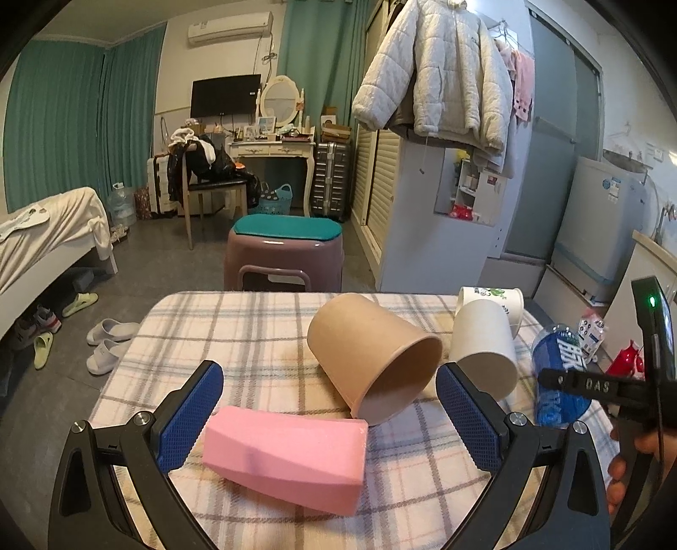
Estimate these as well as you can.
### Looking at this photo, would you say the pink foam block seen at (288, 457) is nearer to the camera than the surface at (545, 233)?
Yes

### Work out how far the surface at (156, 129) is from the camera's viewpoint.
2.0 metres.

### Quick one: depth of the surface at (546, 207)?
1.1 metres, roughly.

